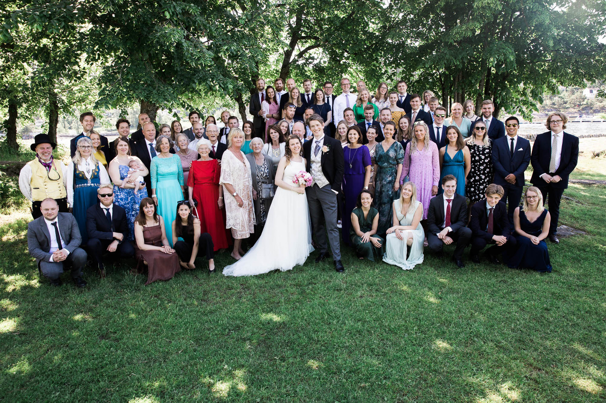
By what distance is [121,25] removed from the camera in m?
7.80

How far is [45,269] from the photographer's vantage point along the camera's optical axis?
200 inches

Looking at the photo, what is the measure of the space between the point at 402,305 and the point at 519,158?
3798mm

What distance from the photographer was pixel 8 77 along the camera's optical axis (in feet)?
32.8

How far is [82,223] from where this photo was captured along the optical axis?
6047 mm

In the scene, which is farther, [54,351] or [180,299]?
[180,299]

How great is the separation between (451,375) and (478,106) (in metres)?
9.93

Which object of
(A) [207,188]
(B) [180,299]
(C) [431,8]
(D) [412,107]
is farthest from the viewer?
(C) [431,8]

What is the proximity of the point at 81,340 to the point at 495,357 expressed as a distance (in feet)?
13.7

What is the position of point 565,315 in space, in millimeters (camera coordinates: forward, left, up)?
(4320, -3036, -1316)

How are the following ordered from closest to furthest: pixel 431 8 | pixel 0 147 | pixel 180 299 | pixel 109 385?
pixel 109 385 < pixel 180 299 < pixel 431 8 < pixel 0 147

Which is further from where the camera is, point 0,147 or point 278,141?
point 0,147

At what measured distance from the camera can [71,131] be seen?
2862 inches

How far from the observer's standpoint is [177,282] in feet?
17.4

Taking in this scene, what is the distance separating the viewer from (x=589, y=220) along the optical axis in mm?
8500

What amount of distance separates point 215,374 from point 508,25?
11.2 metres

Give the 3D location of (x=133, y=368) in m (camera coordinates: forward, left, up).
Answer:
(3.46, 1.57, -1.55)

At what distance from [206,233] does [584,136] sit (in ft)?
110

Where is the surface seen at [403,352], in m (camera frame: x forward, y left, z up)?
(3.66, -0.98, -1.48)

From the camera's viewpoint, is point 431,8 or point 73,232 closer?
point 73,232

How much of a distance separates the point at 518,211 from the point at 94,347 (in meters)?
6.06

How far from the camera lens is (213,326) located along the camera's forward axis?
4.15 m

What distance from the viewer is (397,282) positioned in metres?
5.24
